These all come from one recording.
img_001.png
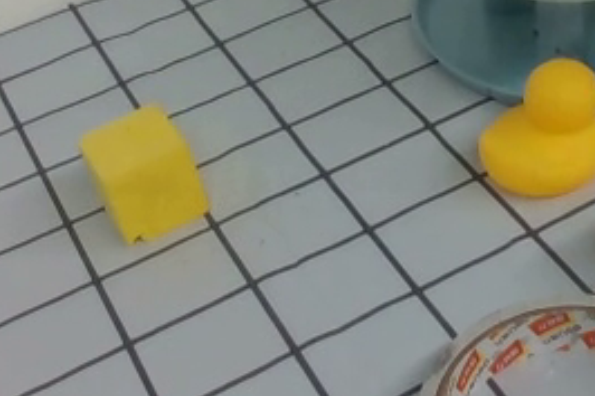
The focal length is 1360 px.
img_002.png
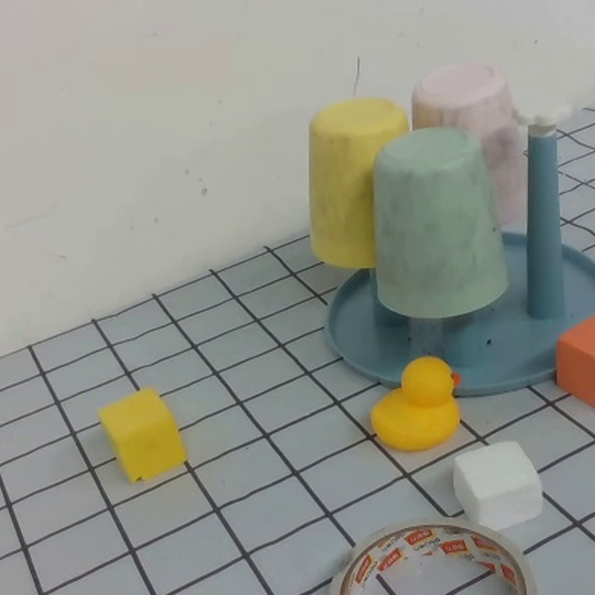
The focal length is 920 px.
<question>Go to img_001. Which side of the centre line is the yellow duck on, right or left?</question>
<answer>Right.</answer>
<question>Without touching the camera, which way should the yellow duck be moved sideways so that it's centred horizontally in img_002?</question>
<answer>Left.</answer>
